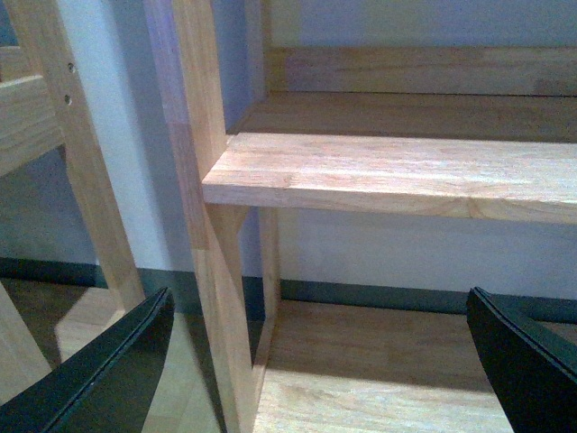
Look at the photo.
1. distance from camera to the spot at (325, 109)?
0.425 m.
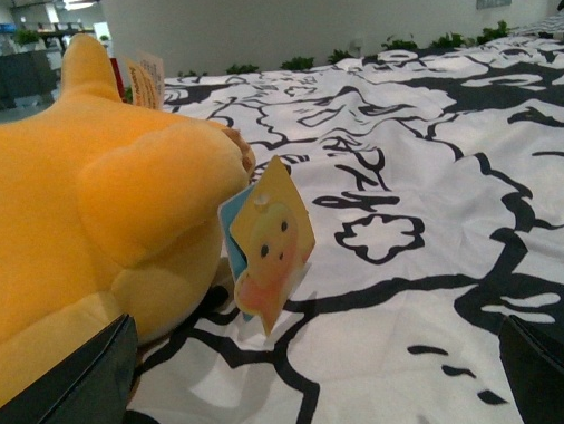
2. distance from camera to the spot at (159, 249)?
0.186 m.
